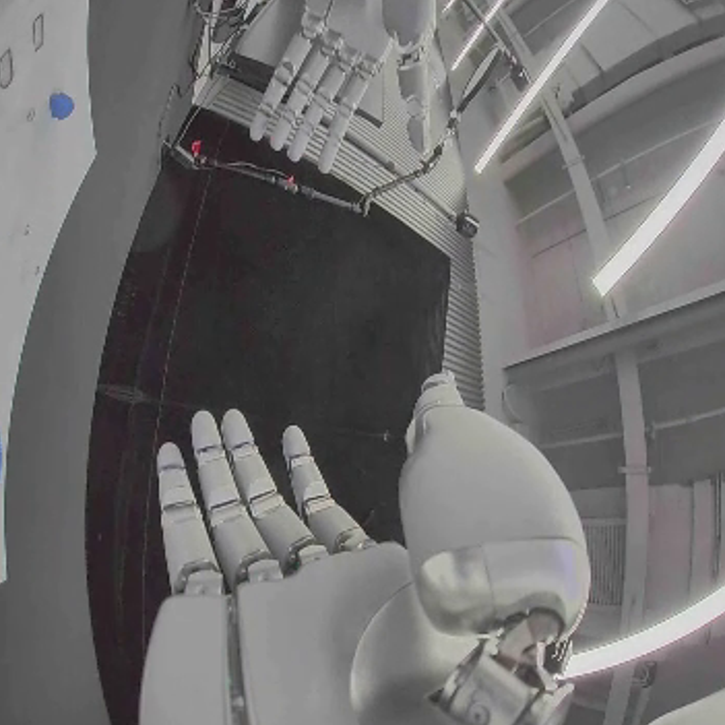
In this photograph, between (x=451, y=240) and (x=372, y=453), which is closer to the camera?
(x=372, y=453)

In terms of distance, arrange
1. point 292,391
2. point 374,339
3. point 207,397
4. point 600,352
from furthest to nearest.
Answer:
point 600,352 → point 374,339 → point 292,391 → point 207,397

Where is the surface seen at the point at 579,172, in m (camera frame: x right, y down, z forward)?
(1.844, -1.371, 1.764)

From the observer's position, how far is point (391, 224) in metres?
1.251

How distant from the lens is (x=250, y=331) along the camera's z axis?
88.0cm

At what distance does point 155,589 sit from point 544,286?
3230 mm

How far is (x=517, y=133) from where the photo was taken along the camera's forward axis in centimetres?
267.9

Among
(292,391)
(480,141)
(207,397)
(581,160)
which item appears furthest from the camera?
(480,141)

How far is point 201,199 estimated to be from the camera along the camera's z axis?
79.7 centimetres

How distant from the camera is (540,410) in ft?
6.770

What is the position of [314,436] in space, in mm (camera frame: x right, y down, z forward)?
(-168, 207, 955)

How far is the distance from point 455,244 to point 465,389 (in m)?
0.799

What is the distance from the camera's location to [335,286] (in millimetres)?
1078

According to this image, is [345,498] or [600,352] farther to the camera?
[600,352]

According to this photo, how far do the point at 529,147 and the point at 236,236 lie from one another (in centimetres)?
335.3

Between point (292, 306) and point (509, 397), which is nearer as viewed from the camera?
point (292, 306)

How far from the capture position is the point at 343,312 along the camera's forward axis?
109.4 cm

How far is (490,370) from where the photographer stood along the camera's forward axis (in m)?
1.825

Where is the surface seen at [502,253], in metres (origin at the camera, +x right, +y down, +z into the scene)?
(1.252, -0.811, 2.252)

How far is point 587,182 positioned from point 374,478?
250.7cm

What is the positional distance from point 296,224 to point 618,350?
197.4 cm

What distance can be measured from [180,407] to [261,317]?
1.145 ft

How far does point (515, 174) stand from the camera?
2.724 meters
